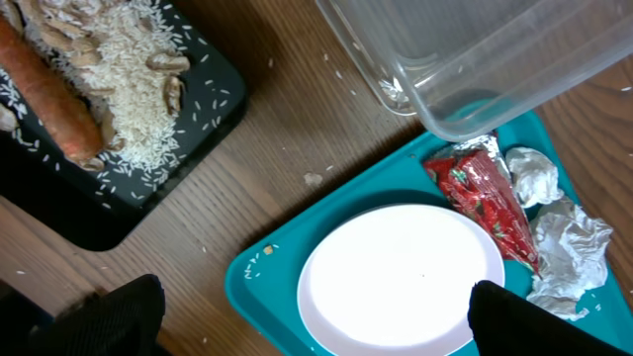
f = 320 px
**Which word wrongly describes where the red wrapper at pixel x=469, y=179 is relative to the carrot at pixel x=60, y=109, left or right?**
left

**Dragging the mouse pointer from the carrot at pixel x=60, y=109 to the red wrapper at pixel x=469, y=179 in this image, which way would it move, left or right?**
right

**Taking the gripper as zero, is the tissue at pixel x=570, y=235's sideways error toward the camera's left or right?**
right

